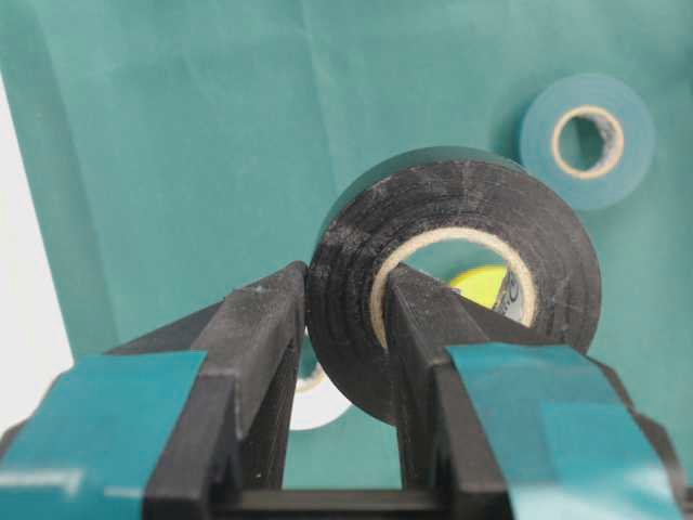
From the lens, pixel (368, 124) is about 15 in away.
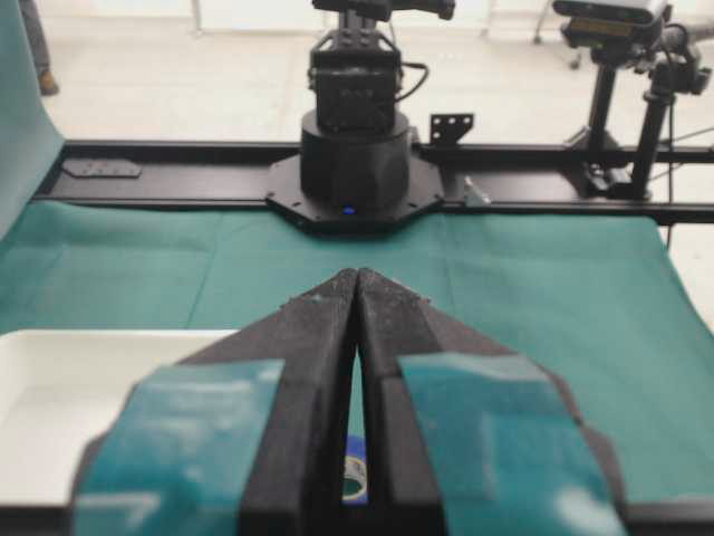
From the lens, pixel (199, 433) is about 3 in away.
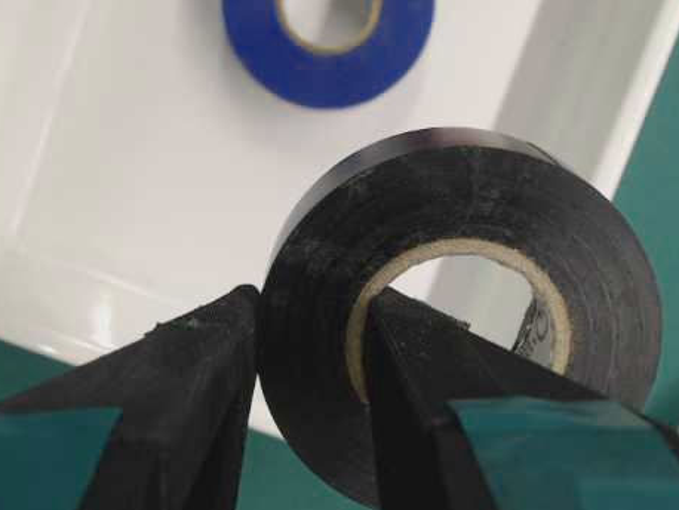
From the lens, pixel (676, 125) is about 14 in away.
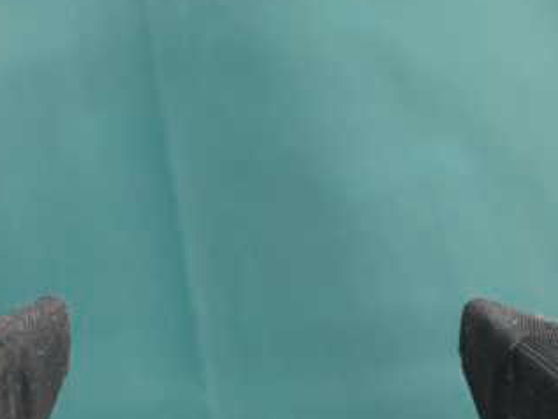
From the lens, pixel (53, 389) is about 6 in away.
